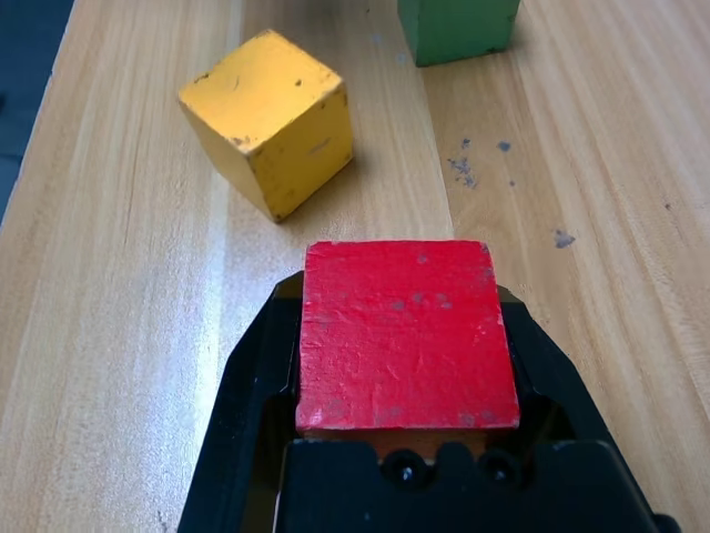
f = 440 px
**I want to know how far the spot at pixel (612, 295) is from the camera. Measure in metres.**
About 0.135 m

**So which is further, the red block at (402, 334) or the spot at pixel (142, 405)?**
The spot at pixel (142, 405)

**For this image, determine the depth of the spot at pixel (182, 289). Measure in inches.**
About 6.0 in

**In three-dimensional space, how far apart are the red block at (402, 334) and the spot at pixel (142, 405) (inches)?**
About 3.7 in

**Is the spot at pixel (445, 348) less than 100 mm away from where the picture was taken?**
Yes

